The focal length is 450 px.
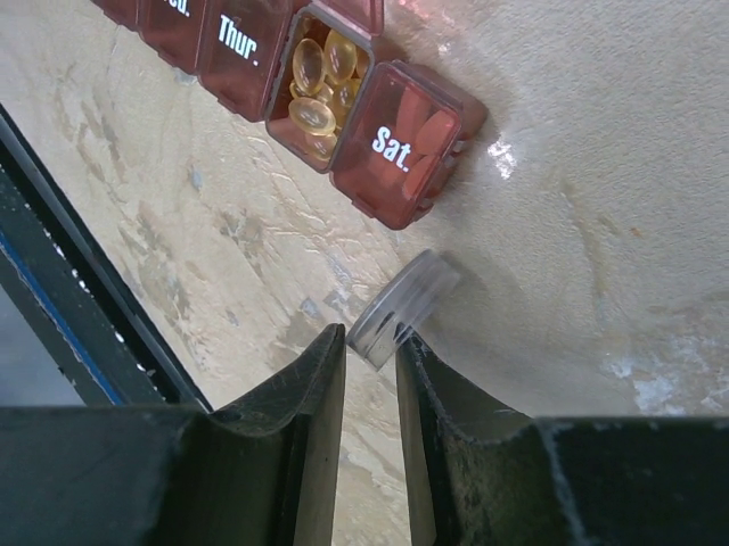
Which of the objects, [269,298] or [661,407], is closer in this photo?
[661,407]

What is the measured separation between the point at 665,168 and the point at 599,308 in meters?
0.042

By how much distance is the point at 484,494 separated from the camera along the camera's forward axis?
0.170 ft

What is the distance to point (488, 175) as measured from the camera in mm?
131

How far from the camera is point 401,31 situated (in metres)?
0.127

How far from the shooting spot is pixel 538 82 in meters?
0.115

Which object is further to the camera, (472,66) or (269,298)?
(269,298)

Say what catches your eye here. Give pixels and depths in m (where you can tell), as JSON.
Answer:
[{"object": "clear round cap", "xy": [404, 305]}, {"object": "softgel capsules", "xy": [342, 80], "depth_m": 0.123}]

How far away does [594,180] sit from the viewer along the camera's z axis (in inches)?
4.60

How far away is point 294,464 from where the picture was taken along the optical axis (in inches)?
2.57

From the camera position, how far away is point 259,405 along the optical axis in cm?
8.0

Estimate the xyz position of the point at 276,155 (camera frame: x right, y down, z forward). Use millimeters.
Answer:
(-37, -47, 168)

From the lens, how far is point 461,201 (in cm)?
13.8

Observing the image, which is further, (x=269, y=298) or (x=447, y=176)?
(x=269, y=298)

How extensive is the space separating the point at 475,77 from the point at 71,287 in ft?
0.969

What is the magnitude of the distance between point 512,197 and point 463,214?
0.053ft

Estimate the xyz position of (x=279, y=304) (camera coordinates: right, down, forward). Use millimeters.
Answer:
(-42, 11, 201)

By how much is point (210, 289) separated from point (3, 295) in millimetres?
251
